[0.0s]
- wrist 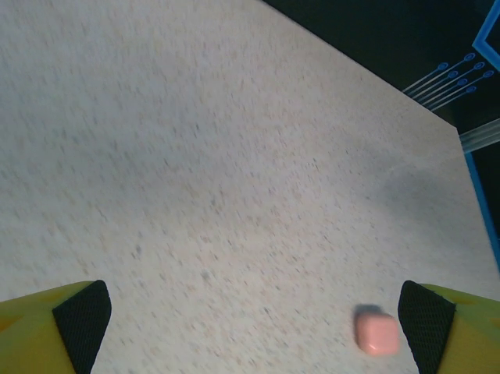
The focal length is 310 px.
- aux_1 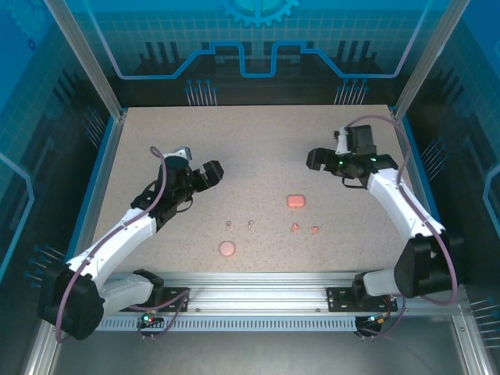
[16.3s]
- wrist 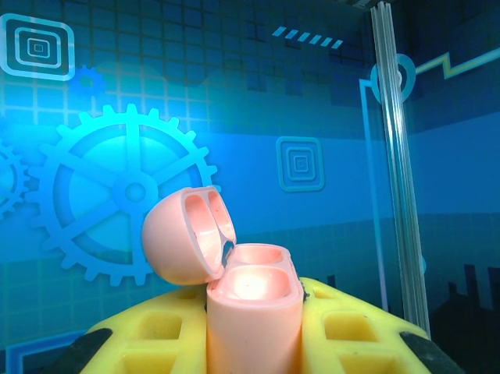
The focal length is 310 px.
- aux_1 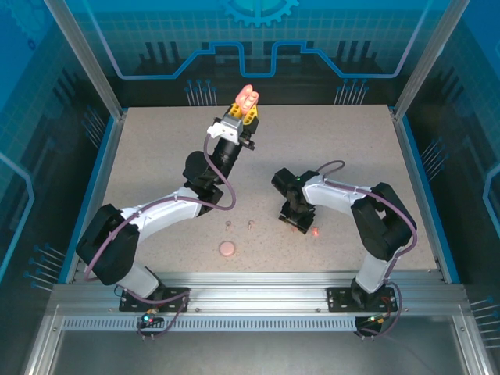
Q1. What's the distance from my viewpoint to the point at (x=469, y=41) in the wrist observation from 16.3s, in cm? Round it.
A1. 60 cm

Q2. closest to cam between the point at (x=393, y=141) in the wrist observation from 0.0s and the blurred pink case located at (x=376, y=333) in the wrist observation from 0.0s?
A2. The blurred pink case located at (x=376, y=333) in the wrist observation from 0.0s

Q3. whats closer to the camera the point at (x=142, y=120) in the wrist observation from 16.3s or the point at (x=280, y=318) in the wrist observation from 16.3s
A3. The point at (x=280, y=318) in the wrist observation from 16.3s

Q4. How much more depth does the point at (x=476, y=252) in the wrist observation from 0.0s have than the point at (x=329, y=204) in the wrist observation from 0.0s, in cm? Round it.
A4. 19 cm

